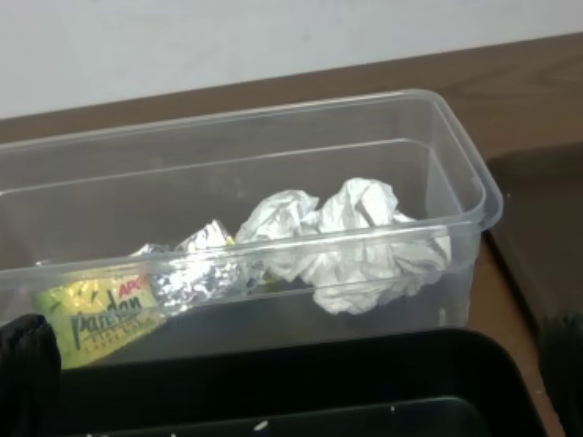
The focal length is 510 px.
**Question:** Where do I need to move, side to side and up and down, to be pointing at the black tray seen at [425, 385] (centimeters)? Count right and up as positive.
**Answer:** [6.4, -13.7]

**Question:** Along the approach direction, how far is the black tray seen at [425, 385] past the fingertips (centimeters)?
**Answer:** 10.4

